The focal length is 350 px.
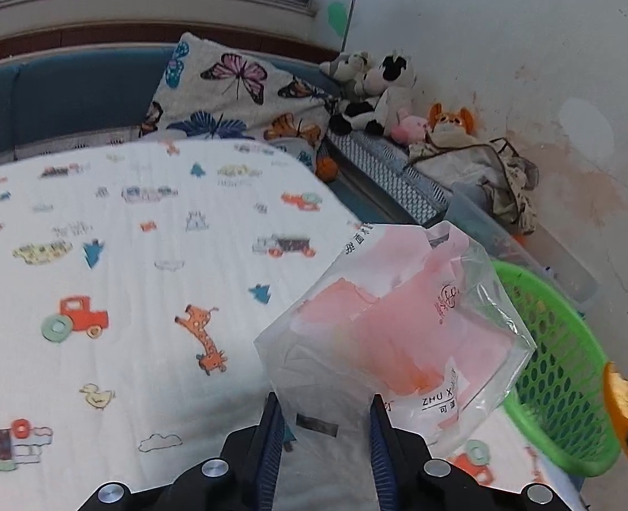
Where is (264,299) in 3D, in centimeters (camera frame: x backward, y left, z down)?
(-23.4, 3.3, 2.9)

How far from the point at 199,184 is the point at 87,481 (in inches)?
11.11

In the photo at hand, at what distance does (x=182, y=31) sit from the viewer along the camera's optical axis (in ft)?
3.494

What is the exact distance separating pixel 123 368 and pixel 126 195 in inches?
7.21

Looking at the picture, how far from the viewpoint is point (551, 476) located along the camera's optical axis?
17.4cm

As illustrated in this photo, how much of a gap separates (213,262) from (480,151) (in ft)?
3.056

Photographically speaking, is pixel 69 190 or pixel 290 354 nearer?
pixel 290 354

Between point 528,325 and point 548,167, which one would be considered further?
point 548,167

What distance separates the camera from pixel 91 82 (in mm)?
788

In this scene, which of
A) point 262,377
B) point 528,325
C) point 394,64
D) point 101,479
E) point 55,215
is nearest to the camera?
point 101,479

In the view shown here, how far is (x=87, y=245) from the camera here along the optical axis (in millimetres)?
221

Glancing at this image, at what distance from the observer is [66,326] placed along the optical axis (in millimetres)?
165

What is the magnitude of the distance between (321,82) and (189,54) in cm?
52.3

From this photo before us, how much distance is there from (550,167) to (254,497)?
108.7 centimetres

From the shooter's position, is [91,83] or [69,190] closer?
[69,190]

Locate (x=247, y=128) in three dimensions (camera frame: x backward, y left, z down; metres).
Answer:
(-0.997, 0.199, -0.390)

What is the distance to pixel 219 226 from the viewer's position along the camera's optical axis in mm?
285

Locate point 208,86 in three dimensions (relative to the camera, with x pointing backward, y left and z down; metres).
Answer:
(-0.913, 0.306, -0.510)

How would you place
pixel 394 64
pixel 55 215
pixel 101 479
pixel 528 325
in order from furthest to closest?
pixel 394 64 > pixel 528 325 > pixel 55 215 > pixel 101 479

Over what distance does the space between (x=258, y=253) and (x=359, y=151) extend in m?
0.984

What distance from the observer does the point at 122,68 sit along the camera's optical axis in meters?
0.822

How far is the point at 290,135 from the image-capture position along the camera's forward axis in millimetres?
1082

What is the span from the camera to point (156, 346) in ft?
0.583
